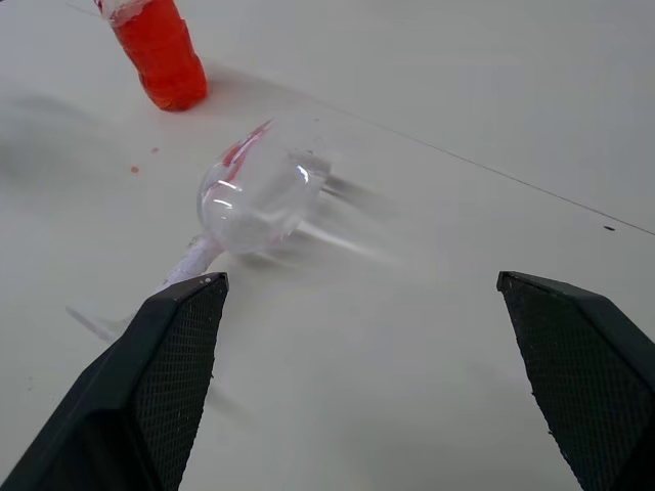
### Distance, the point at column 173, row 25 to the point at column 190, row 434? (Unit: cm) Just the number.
36.9

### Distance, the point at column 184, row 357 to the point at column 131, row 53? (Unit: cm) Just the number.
36.3

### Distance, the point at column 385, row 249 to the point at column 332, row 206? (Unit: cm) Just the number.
5.5

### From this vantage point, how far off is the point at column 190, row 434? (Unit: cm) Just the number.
7.7

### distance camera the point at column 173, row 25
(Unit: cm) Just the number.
34.6

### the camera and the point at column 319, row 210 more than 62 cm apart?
no

